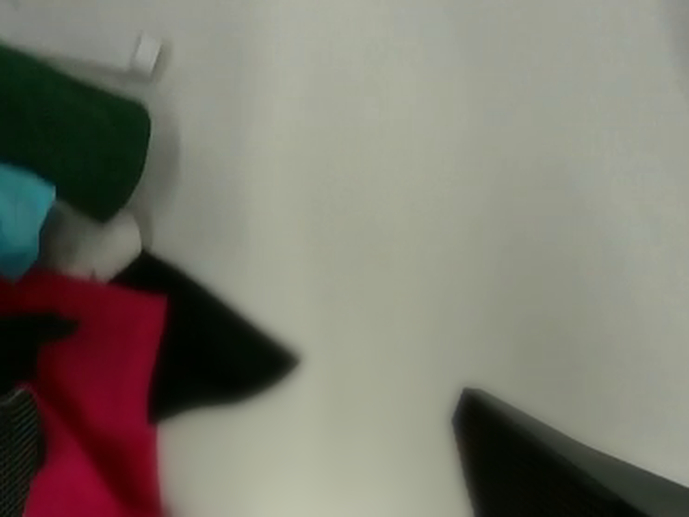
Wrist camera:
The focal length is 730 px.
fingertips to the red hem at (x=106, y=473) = 32.1 cm
